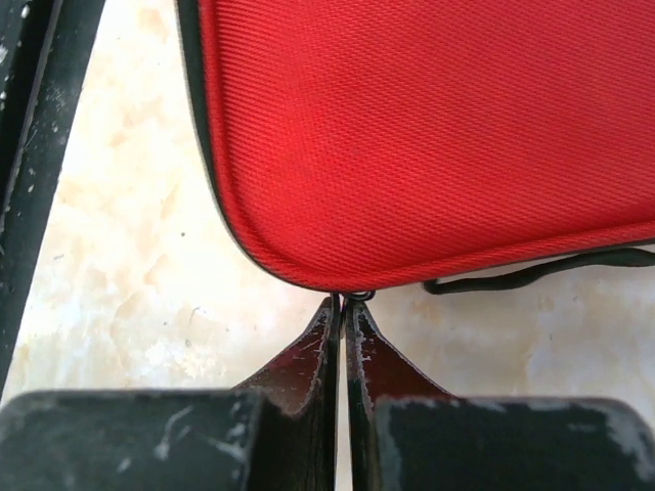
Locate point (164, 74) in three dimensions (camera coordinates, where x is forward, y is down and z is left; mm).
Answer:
(243, -92, 87)

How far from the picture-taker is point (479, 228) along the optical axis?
0.382 feet

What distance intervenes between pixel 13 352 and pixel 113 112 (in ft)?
0.458

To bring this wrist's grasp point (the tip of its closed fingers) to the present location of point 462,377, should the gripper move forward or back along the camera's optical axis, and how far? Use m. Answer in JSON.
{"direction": "forward", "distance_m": 0.063}

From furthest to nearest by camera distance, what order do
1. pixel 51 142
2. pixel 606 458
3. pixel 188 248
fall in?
pixel 51 142 → pixel 188 248 → pixel 606 458

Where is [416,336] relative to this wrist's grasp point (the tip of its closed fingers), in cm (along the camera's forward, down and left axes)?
(6.8, 2.3, -3.8)

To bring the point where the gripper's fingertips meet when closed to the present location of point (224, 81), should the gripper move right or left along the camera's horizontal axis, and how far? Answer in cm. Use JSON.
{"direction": "left", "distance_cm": 3.5}

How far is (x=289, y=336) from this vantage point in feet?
0.740

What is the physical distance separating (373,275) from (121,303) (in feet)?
0.565

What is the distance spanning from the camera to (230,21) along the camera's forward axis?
131mm

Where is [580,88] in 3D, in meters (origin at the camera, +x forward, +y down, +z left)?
(0.120, -0.044, -0.071)

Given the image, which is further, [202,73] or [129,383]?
[129,383]

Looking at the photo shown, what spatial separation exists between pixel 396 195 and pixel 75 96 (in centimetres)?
22.4

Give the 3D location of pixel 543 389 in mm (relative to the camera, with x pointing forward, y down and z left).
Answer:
(206, 70, -105)

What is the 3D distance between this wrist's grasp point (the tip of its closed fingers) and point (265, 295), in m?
0.088

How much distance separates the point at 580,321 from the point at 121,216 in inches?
9.48

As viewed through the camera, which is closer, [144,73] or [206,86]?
[206,86]

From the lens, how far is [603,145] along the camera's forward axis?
11.6 cm

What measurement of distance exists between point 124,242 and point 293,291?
9.5 cm

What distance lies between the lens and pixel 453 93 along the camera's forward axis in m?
0.122

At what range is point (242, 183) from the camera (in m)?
0.124

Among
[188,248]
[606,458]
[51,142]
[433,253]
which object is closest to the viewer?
[606,458]

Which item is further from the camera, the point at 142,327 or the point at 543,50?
the point at 142,327

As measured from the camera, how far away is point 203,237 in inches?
9.25

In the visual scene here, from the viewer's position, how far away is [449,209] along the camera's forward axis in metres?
0.117

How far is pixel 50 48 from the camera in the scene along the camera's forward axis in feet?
0.865

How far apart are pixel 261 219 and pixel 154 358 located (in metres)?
0.150
